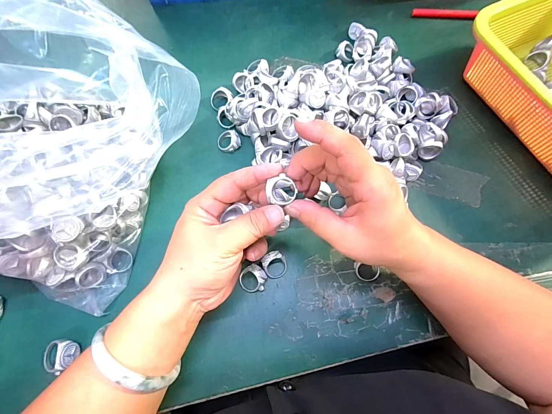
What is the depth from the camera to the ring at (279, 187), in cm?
22.6
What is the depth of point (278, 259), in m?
0.28
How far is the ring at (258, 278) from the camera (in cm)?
28.2
